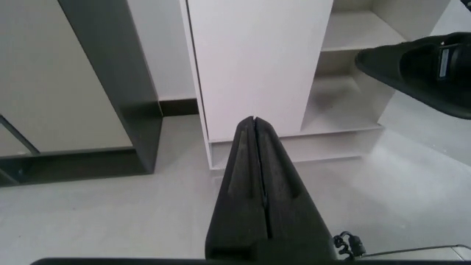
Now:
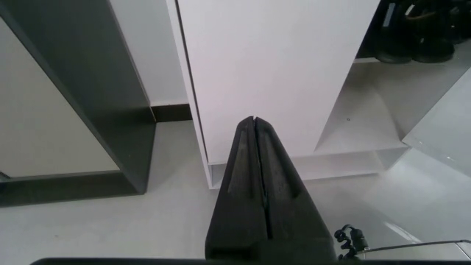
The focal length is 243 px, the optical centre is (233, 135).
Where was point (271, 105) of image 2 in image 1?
[260, 84]
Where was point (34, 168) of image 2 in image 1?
[61, 143]
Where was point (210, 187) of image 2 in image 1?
[211, 167]
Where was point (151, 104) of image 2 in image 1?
[159, 98]
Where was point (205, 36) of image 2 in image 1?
[206, 23]
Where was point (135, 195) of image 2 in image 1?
[145, 174]
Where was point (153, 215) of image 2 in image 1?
[160, 192]
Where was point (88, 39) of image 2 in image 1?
[113, 34]
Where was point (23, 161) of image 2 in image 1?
[53, 136]
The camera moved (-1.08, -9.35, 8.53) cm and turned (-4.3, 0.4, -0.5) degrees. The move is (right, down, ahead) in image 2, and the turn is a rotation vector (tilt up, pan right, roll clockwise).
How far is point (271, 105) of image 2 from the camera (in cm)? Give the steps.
In image 1: (260, 84)
Lens distortion: small
Without the rotation = (260, 84) rotated by (4.3, -0.4, 0.5) degrees = (259, 65)
Parallax in y = 65 − 105 = -40 px
Pixels from centre = 65 − 135 = -70 px
Depth = (focal length × move down − pixels from centre × move ahead) / parallax = (243 × (-9.35) − (-70) × 8.53) / (-40) = (-2272.05 − (-597.1)) / (-40) = -1674.95 / (-40) = 41.9 cm
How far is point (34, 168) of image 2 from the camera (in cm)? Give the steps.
In image 1: (61, 143)
Lens distortion: small
Without the rotation = (61, 143) rotated by (4.3, -0.4, 0.5) degrees = (58, 123)
Parallax in y = 123 − 168 = -45 px
Pixels from centre = 123 − 135 = -12 px
Depth = (focal length × move down − pixels from centre × move ahead) / parallax = (243 × (-9.35) − (-12) × 8.53) / (-45) = (-2272.05 − (-102.36)) / (-45) = -2169.69 / (-45) = 48.2 cm
